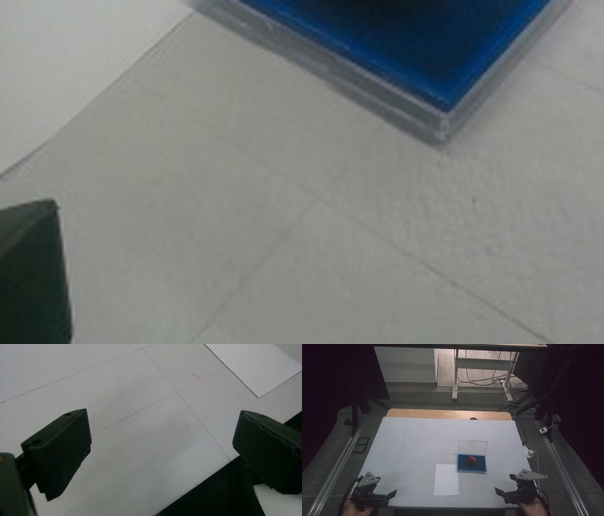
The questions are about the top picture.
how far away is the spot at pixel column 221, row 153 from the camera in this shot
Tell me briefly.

Roughly 23.1 cm.

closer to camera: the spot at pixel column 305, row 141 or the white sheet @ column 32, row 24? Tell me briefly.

That's the spot at pixel column 305, row 141.

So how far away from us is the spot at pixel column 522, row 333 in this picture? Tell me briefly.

17.8 cm, roughly.

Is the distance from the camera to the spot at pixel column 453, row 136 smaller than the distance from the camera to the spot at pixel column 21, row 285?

no

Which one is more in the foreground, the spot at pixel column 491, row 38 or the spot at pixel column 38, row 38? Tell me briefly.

The spot at pixel column 491, row 38, by the look of it.

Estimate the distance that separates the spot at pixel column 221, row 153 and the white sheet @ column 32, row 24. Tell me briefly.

12.6 cm

